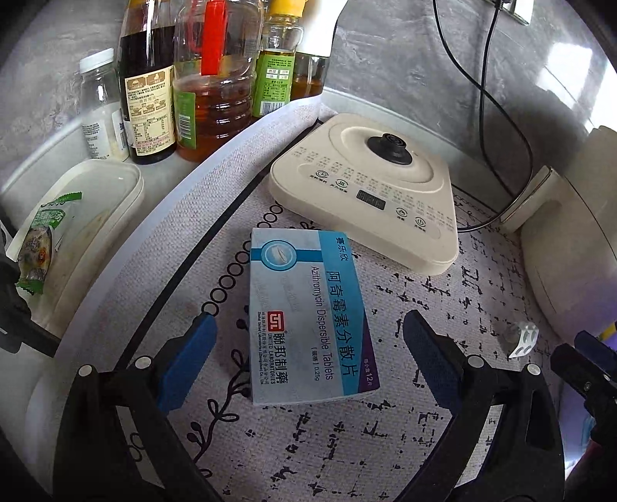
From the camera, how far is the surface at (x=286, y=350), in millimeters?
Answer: Approx. 106 millimeters.
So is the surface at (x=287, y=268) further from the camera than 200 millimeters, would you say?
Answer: Nope.
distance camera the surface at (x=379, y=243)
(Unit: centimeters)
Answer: Approx. 16.3 centimeters.
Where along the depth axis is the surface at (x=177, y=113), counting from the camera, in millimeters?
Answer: Approx. 174 millimeters.
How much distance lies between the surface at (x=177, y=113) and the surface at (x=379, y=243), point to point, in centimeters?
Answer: Approx. 21.5 centimeters.
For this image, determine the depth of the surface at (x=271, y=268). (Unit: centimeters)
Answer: Approx. 13.2 centimeters.
